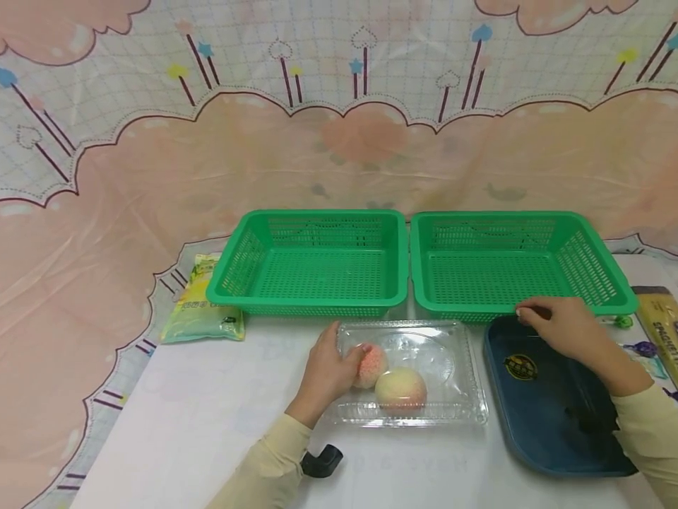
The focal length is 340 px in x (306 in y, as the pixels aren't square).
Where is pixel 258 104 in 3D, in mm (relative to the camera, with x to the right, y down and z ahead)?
(-123, -257, 537)

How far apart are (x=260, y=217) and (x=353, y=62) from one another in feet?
1.28

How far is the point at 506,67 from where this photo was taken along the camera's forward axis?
1.487 feet

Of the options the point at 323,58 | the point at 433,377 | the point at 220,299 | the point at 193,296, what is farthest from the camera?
the point at 193,296

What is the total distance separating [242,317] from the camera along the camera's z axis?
2.169ft

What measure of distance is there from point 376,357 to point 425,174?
36.8cm

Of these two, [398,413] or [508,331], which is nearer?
[398,413]

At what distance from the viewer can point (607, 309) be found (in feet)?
1.68

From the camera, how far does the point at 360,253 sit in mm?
764

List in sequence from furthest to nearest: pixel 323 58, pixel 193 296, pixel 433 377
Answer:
pixel 193 296, pixel 433 377, pixel 323 58

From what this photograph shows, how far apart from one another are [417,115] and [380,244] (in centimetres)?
32.9

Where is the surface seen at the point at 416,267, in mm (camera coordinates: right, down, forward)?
(139, 25, 598)

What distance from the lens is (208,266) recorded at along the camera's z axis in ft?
2.47

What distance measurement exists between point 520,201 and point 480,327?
29.8 centimetres

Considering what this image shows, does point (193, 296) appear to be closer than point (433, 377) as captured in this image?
No

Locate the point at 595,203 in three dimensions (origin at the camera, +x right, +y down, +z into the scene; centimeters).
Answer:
(48.8, -10.8, 60.7)

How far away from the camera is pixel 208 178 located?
652mm

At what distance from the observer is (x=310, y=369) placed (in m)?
0.47

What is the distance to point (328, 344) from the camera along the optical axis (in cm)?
48.7

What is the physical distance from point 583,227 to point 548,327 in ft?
1.03

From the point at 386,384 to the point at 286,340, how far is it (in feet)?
0.73

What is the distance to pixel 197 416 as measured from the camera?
0.55m

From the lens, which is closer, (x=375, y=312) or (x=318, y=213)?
(x=375, y=312)
